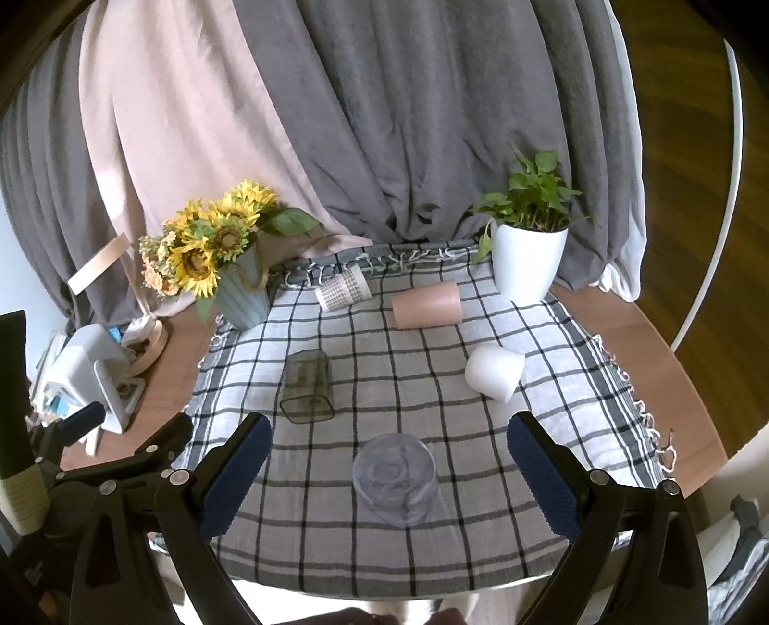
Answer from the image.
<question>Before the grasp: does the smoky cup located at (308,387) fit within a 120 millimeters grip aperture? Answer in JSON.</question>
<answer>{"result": true}</answer>
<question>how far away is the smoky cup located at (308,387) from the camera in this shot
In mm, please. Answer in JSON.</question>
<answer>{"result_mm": 356}</answer>
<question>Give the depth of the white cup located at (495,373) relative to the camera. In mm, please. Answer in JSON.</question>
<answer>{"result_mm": 344}</answer>
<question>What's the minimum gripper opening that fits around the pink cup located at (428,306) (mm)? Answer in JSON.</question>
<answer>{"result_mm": 67}</answer>
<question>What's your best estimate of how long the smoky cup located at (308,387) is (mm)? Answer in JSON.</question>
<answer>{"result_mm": 102}</answer>
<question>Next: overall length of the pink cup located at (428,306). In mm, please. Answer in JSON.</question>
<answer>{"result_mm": 106}</answer>
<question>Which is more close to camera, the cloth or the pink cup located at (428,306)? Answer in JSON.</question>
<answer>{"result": "cloth"}</answer>
